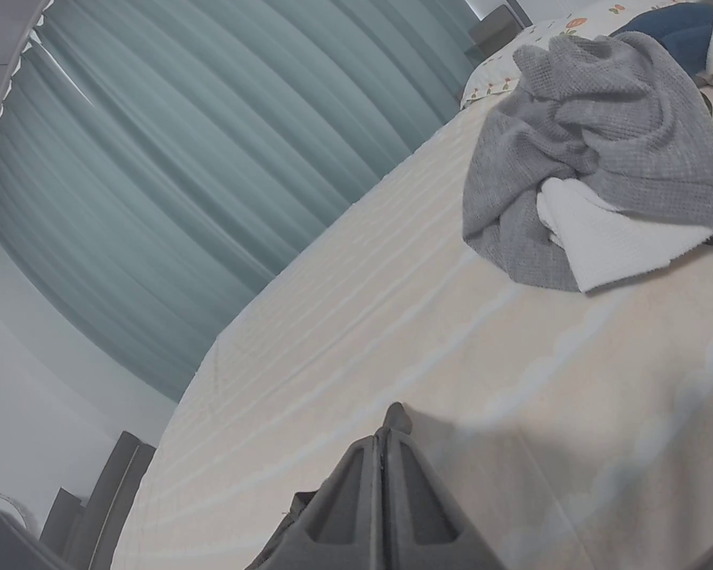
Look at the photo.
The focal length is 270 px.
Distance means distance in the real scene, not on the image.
* **Euclidean pixel column 340, row 357–pixel column 207, row 80:** 56.4 in.
* **pixel column 548, row 273/pixel column 207, row 80 closer to camera:** Pixel column 548, row 273.
* **pixel column 394, row 172 camera range:** 37.1 in.
* **pixel column 281, row 225 observed depth:** 54.7 in.
